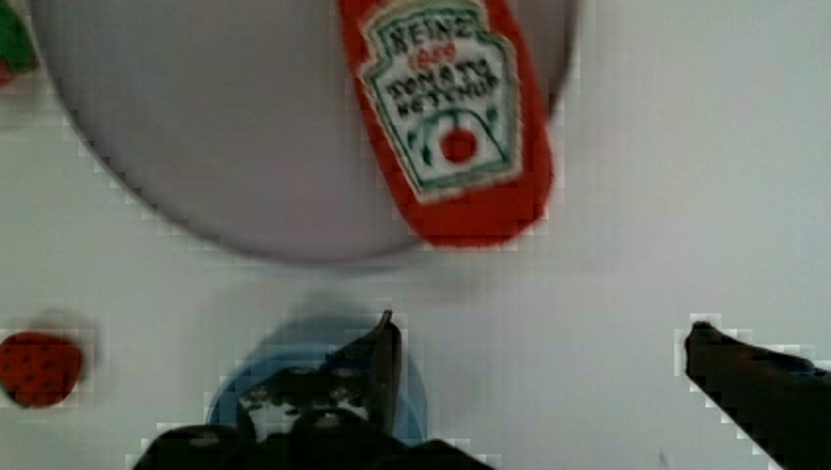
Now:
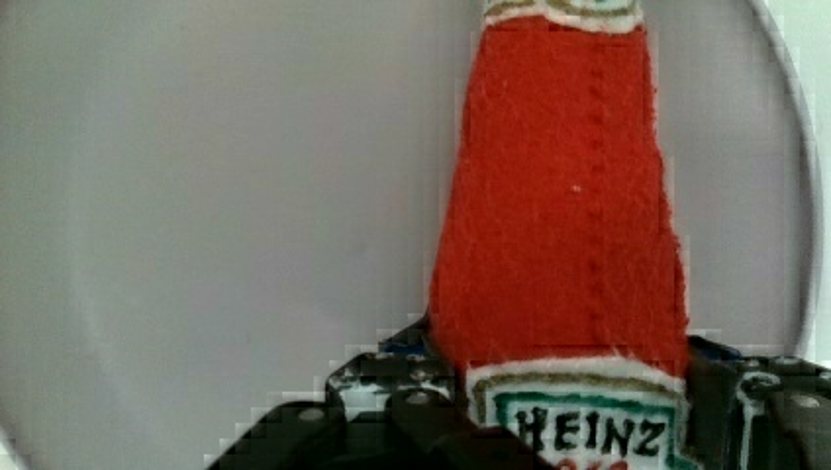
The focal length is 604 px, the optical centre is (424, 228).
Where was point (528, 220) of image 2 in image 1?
out of view
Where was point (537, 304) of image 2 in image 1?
out of view
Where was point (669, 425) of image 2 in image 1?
moved
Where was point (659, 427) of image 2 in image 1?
moved
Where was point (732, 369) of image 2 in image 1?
on the gripper
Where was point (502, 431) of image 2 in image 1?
on the gripper
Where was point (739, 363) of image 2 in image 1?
on the gripper
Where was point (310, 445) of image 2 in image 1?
on the gripper
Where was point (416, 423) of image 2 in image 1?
on the gripper
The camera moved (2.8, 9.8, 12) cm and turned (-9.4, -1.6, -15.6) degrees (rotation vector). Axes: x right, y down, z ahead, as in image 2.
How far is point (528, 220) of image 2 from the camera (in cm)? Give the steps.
In image 1: out of view, so can't triangulate
Depth ≈ 13.4 cm
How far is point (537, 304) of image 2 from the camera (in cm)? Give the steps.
In image 1: out of view, so can't triangulate
Depth ≈ 13.1 cm
